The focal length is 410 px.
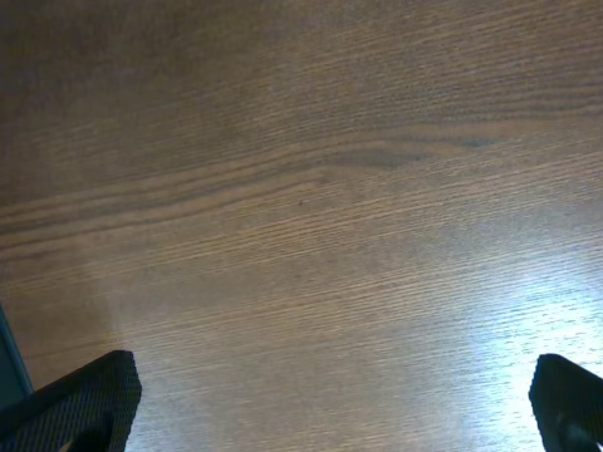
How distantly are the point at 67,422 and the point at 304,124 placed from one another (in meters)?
0.20

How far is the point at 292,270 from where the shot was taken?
10.39 inches

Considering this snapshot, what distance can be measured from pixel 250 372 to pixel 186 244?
96mm

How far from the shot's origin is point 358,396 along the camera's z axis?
0.892ft

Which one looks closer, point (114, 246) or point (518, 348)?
point (518, 348)

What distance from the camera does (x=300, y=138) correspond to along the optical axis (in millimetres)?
250

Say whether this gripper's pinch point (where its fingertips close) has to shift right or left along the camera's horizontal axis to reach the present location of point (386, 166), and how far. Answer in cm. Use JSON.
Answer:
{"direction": "right", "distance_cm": 4.5}

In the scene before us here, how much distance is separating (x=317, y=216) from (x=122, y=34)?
0.533 feet

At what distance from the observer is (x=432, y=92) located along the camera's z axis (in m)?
0.24

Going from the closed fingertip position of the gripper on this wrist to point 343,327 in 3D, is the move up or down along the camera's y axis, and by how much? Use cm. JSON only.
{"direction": "down", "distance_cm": 3.2}

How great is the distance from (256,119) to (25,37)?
6.00 inches

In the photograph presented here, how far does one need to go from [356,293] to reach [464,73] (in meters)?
0.15

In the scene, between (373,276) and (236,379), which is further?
(236,379)

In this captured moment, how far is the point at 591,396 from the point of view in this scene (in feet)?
0.23

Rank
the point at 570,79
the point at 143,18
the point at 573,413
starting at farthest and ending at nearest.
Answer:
the point at 143,18
the point at 570,79
the point at 573,413

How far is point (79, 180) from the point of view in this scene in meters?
0.27

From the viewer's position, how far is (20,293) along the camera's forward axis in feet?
0.96

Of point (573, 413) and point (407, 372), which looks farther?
point (407, 372)

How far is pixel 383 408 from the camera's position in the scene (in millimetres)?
271

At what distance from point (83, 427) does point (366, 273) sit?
19.6 cm

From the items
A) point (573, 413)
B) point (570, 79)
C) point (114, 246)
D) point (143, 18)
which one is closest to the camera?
point (573, 413)

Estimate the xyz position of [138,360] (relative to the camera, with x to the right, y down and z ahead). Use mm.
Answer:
(-111, 93, 288)

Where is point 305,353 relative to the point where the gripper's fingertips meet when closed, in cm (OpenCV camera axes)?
(-0.4, 5.0, 17.7)

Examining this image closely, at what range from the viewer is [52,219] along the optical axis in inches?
11.03

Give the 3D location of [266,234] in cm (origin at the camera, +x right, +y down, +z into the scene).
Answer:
(-2.1, 0.5, 26.2)

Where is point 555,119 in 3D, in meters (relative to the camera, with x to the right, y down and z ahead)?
(0.151, -0.063, 0.229)

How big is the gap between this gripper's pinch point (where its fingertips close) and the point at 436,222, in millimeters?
174
